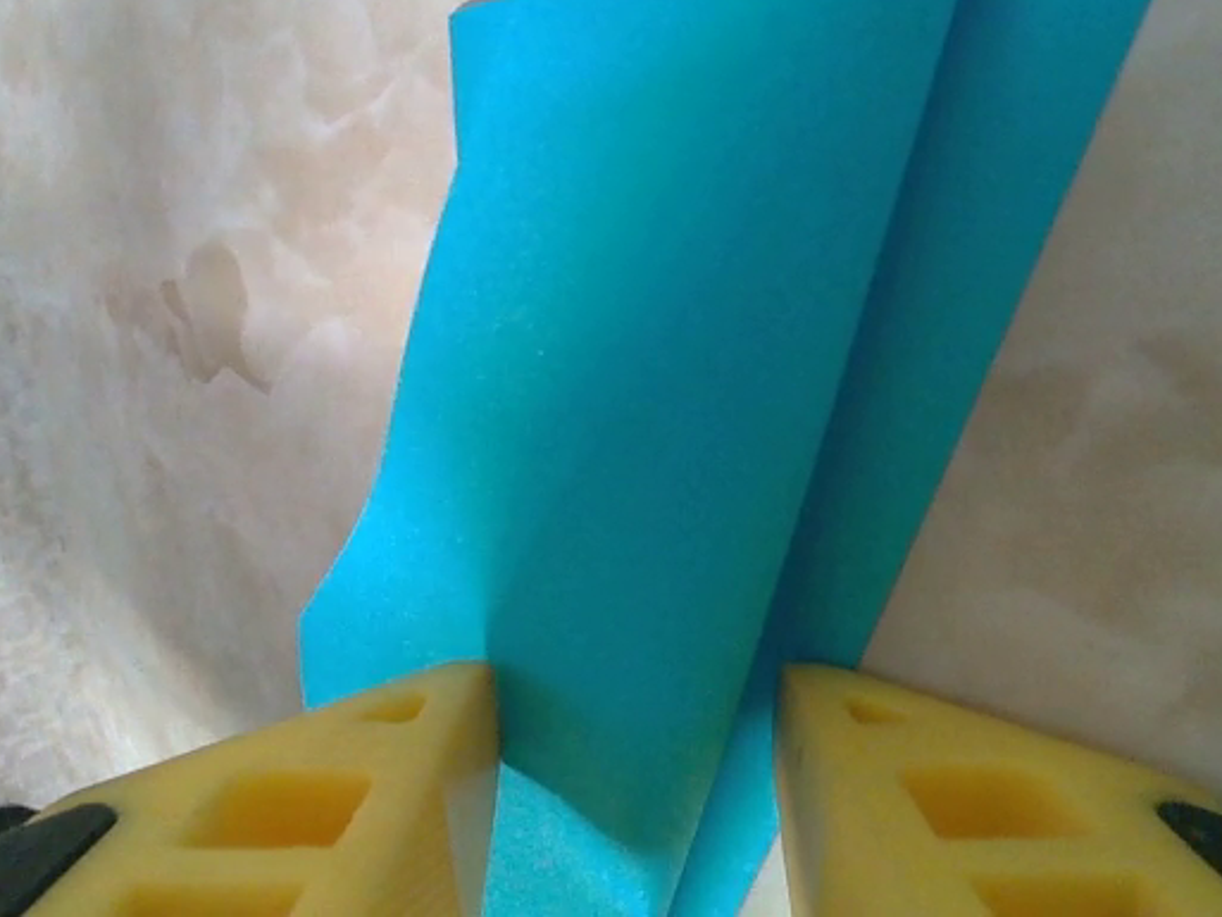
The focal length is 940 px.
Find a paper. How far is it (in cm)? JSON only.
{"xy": [784, 96], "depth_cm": 6.9}
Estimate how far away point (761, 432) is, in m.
0.08
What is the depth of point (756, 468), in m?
0.08
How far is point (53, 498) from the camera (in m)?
0.28
